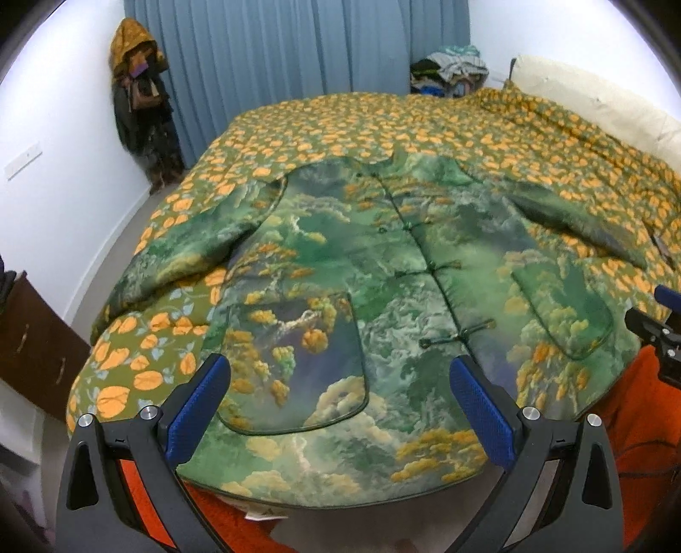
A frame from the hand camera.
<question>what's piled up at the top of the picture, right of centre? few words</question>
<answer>a pile of folded clothes</answer>
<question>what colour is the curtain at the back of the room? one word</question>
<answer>Blue</answer>
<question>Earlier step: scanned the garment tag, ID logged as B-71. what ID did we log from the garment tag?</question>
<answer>The logged garment tag ID was B-71.</answer>
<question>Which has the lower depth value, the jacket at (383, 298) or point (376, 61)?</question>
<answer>jacket at (383, 298)</answer>
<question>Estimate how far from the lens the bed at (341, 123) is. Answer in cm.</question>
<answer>91.5</answer>
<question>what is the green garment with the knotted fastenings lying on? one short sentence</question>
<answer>It is lying on the bed, on top of the leaf-patterned cover.</answer>
